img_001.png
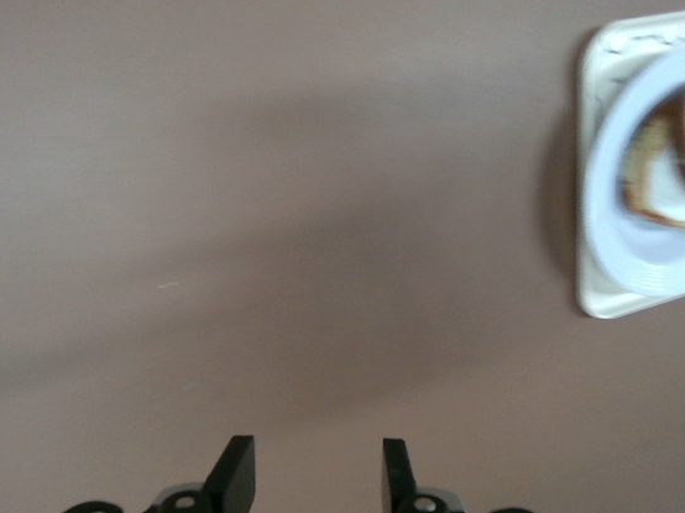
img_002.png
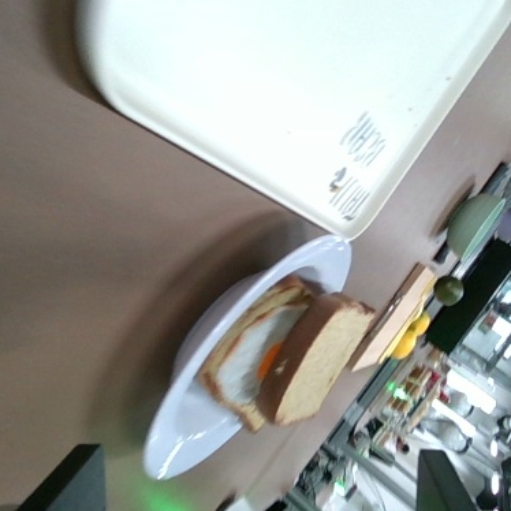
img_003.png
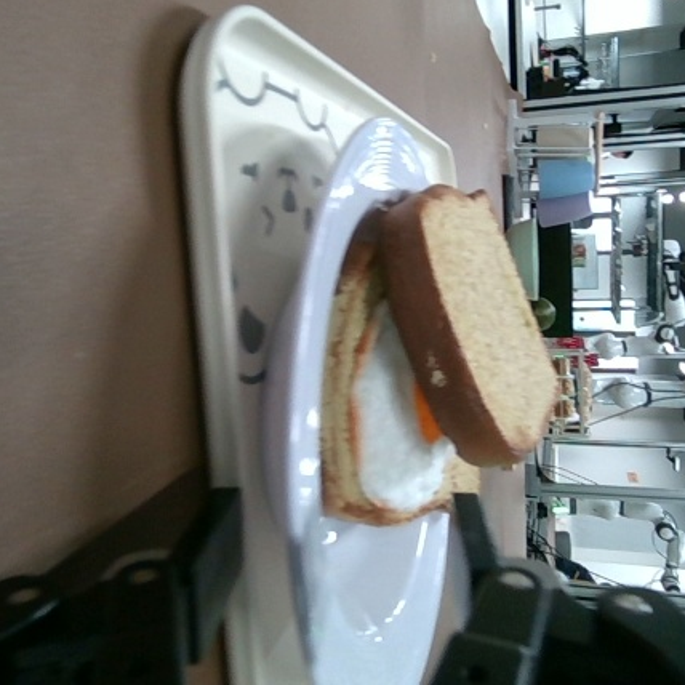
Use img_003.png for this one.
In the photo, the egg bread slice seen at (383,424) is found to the right of the gripper.
